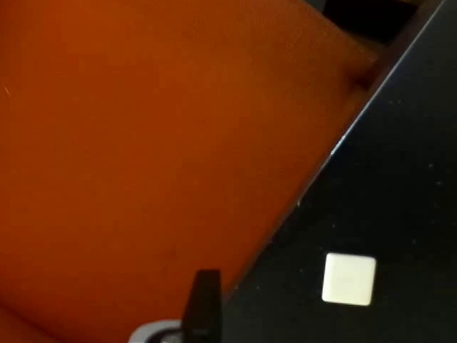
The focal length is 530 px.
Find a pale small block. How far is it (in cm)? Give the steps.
Pixel: (349, 272)
Edge pixels: (324, 276), (373, 282)
Size in the image = sqrt((373 - 324)^2 + (282 - 276)^2) = 49 px
True size ≈ 2.0 cm
Distance = focal length * true size / size in the image = 530 * 2.0 / 49 = 21.6 cm
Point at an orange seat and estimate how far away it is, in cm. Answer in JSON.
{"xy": [79, 114], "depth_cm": 63.9}
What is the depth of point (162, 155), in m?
0.641
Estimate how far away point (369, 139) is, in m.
0.200
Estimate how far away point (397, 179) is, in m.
0.202
